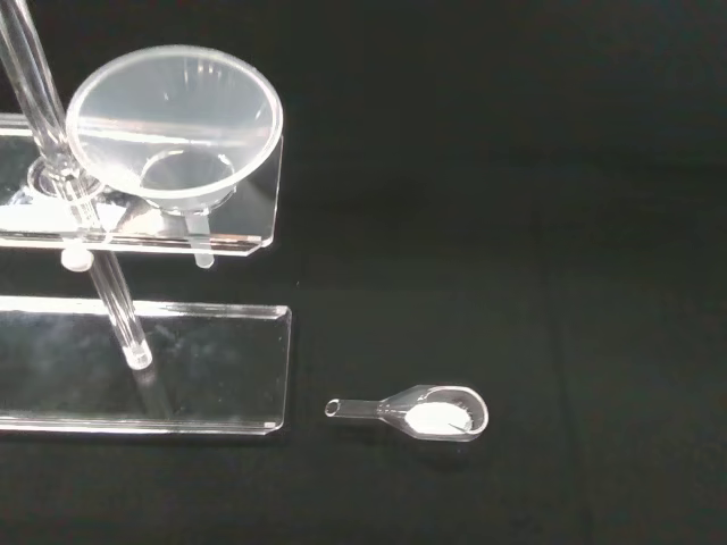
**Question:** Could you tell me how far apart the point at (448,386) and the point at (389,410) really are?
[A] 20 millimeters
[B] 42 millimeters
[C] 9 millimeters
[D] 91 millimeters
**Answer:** B

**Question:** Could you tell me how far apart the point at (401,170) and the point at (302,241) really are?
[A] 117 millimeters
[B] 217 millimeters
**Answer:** A

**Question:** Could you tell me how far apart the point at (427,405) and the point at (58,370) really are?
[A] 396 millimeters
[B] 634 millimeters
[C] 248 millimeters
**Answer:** C

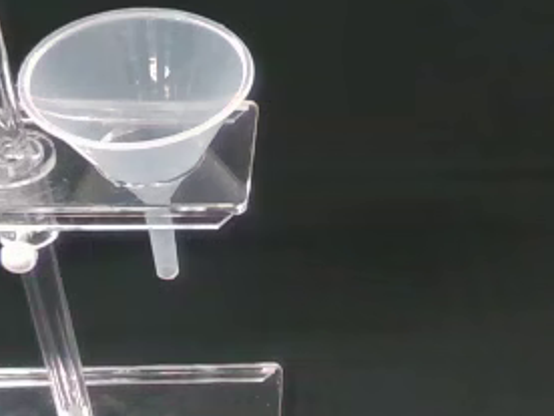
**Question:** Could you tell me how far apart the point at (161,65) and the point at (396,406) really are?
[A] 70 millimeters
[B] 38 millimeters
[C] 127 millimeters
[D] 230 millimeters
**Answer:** D

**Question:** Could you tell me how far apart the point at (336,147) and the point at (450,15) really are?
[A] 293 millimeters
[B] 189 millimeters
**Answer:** B

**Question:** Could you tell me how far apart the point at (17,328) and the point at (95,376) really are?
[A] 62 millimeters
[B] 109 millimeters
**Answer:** A

